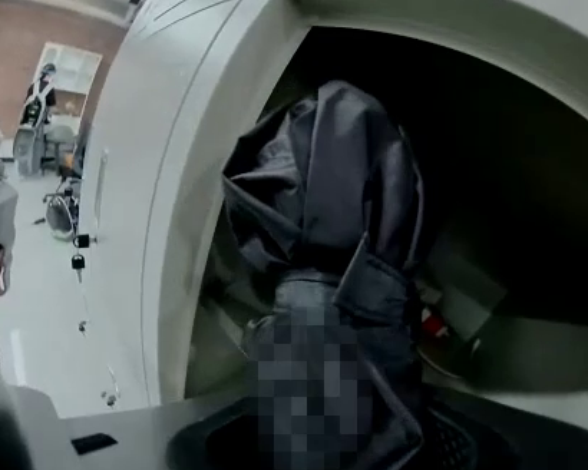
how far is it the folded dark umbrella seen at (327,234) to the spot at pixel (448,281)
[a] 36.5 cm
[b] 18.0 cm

a

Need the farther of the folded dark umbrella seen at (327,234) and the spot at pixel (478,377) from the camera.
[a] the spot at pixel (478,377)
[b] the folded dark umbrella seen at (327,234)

a

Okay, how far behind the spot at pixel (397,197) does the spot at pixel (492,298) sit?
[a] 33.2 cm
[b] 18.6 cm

b

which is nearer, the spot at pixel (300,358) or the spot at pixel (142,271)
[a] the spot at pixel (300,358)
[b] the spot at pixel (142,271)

a

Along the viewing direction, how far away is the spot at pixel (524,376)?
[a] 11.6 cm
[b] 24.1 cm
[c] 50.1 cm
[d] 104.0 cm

a

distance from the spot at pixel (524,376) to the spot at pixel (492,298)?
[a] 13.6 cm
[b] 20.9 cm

b

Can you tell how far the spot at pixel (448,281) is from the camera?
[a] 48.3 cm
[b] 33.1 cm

b

